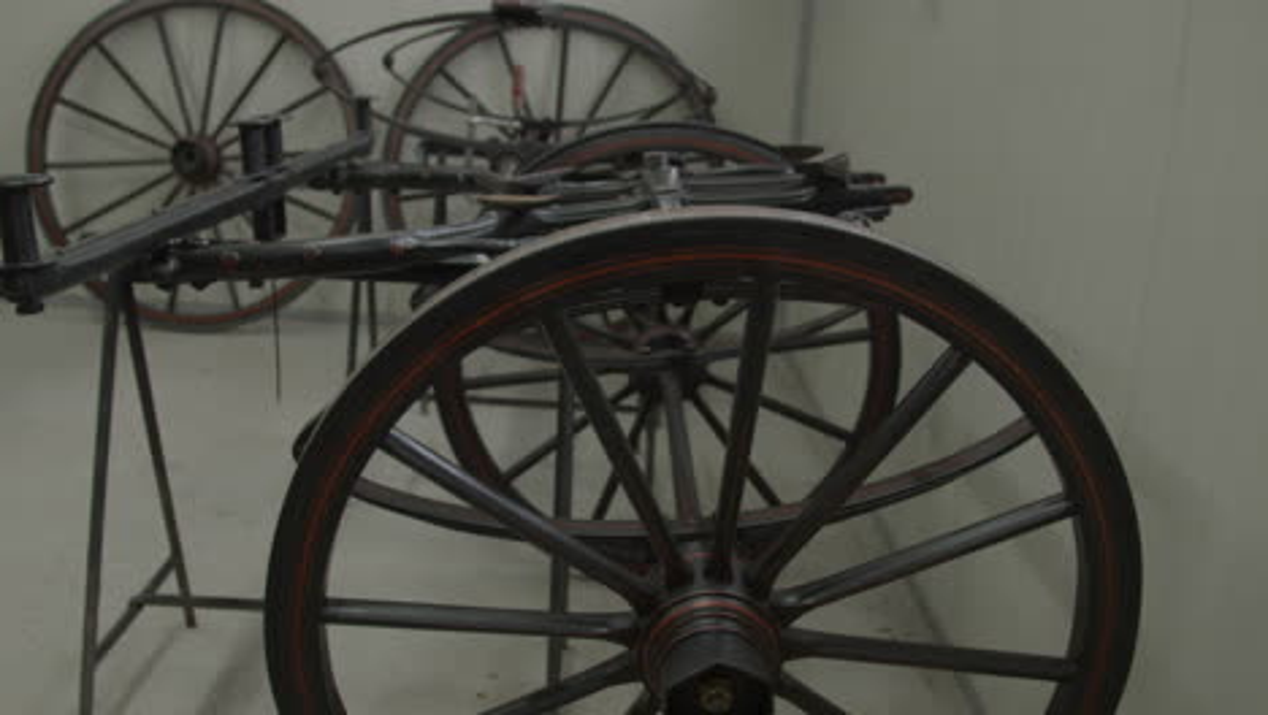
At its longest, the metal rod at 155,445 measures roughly 0.65 m.
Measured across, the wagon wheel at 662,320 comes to 0.96 m.
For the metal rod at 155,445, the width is 0.02 m.
